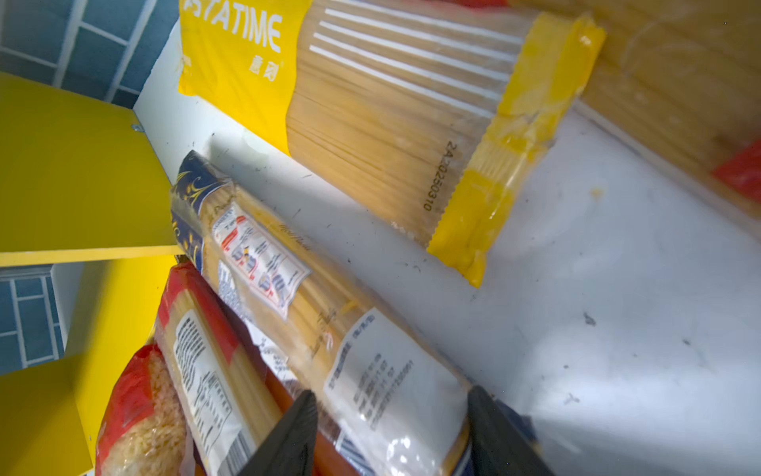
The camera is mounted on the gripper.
The dark-blue spaghetti pack @ column 309, row 313 — how much sideways and how much up or down to line up (millimetres)? Return JSON. Positive means right and up.
Answer:
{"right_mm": -30, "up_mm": 16}
please estimate depth for the dark-blue spaghetti pack @ column 309, row 313
In millimetres, please. Return JSON.
Answer:
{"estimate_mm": 110}
